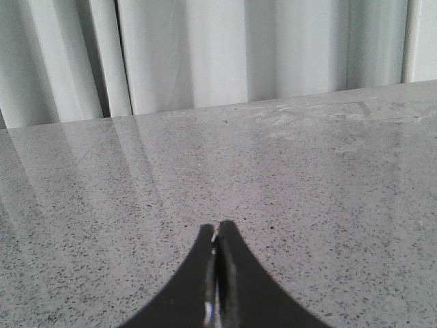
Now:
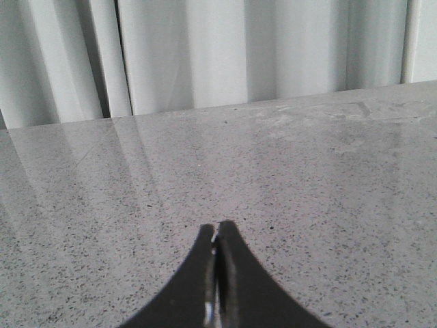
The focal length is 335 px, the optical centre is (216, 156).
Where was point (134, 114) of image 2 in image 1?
[134, 114]
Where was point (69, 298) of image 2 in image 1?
[68, 298]
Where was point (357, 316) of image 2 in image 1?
[358, 316]
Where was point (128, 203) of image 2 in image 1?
[127, 202]
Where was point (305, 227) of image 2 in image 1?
[306, 227]
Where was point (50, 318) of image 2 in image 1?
[49, 318]
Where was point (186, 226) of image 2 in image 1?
[186, 226]
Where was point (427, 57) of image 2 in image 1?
[427, 56]
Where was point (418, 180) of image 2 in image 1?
[419, 179]
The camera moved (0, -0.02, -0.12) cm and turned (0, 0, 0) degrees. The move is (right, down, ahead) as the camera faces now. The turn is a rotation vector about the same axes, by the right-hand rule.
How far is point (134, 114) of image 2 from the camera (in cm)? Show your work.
Match in image 1: (134, 114)
Lens distortion: small
With the camera's turn undone = (134, 114) rotated by (0, 0, 0) degrees = (134, 114)
Parallax in x = 134 − 134 = 0 px, too small to triangulate
Depth ≈ 68.0 cm
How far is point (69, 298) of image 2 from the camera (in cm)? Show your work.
Match in image 1: (68, 298)
Lens distortion: small
With the camera's turn undone = (68, 298) rotated by (0, 0, 0) degrees = (68, 298)
Parallax in x = 68 − 69 = -1 px, too small to triangulate
Depth ≈ 23.5 cm
